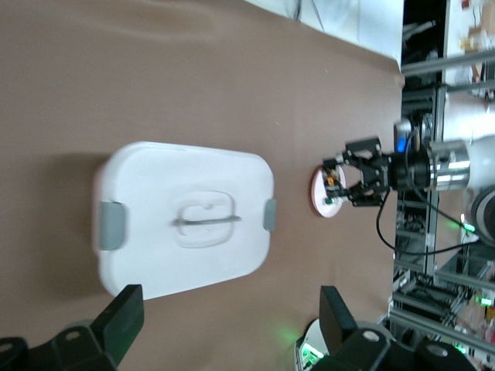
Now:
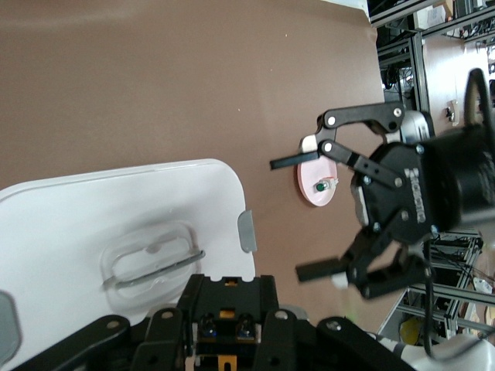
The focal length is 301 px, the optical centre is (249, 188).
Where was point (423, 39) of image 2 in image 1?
[447, 94]
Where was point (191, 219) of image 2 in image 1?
[234, 193]
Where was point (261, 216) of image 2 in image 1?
[276, 212]
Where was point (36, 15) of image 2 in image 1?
[157, 31]
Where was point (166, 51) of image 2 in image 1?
[234, 68]
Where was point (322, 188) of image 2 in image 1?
[330, 202]
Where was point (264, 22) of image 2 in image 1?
[311, 57]
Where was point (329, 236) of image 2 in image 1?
[327, 245]
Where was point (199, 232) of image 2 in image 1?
[238, 204]
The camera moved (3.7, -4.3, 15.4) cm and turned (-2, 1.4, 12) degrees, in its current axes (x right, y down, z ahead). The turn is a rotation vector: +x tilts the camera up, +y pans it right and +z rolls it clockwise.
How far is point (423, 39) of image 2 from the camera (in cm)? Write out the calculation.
Same point in image 1: (447, 94)
Lens distortion: small
With the camera's turn undone = (447, 94) rotated by (2, -1.4, -12) degrees = (415, 45)
Parallax in x = 415 - 423 = -8 px, too small to triangulate
Depth by eye ≈ 165.5 cm
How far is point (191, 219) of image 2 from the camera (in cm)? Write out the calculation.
Same point in image 1: (234, 193)
Lens distortion: small
With the camera's turn undone = (234, 193) rotated by (2, -1.4, -12) degrees = (227, 186)
Parallax in x = 227 - 191 = 36 px
Pixels from centre = 227 - 249 = -22 px
Depth = (focal length * move right - pixels from centre * move ahead) / parallax = (301 * 3.7 - (-22) * 15.4) / 36 = (1113.7 - (-338.8)) / 36 = 1452.5 / 36 = 40.3 cm
